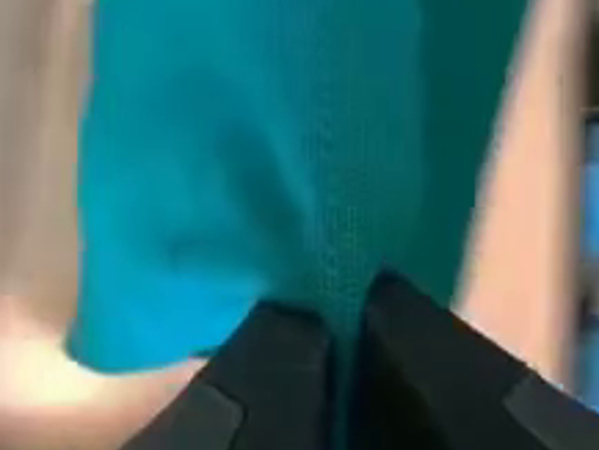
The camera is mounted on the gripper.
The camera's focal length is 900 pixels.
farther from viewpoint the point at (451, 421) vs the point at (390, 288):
the point at (390, 288)
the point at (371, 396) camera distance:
0.088m
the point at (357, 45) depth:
0.108m
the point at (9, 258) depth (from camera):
0.282m
